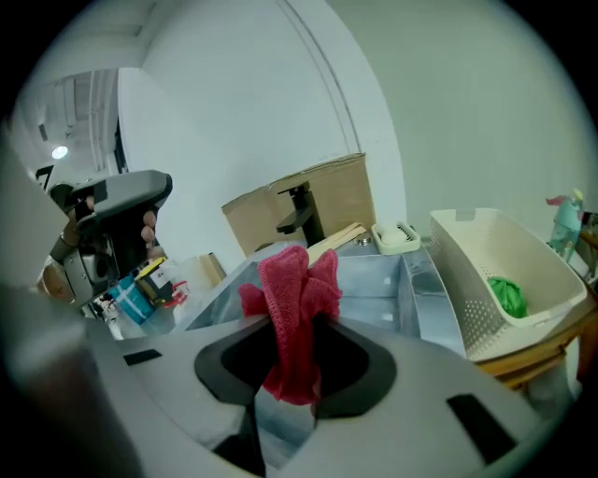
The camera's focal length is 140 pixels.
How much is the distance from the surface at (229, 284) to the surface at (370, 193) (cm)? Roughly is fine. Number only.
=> 45
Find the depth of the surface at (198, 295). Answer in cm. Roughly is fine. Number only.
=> 68
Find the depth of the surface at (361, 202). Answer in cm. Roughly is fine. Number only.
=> 35
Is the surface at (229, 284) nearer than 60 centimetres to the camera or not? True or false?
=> True.
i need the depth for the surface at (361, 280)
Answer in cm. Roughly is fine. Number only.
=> 31
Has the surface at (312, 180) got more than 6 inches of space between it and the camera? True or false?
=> True.
